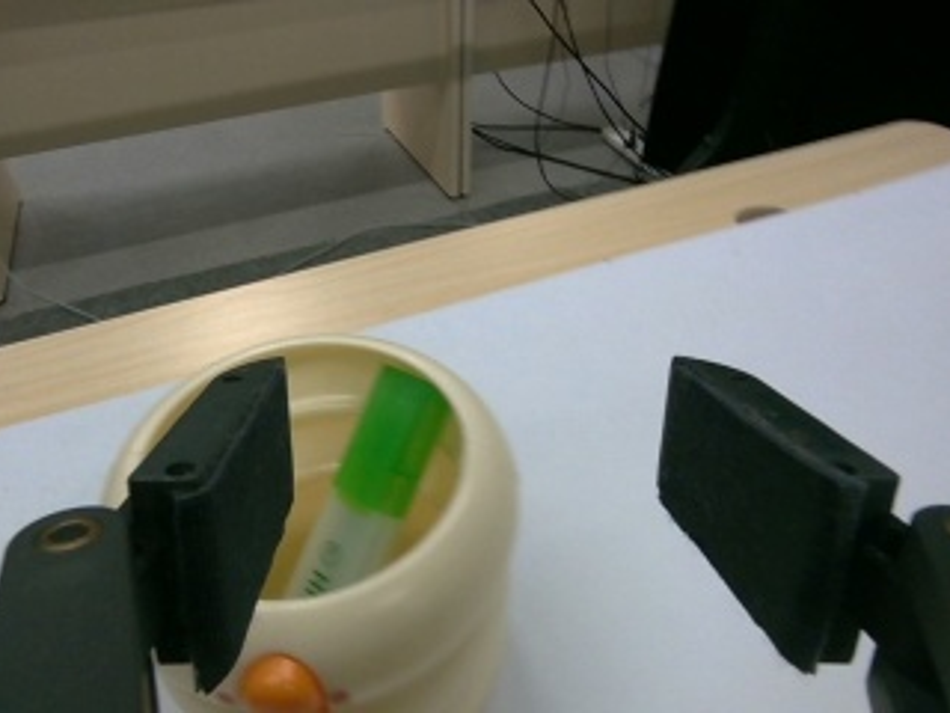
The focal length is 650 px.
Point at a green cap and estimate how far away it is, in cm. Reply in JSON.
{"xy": [390, 447], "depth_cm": 17.4}
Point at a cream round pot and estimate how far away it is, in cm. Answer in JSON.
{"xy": [449, 580], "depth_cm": 13.4}
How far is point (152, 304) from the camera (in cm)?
159.1
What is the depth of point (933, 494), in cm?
25.6
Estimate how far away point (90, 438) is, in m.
0.29
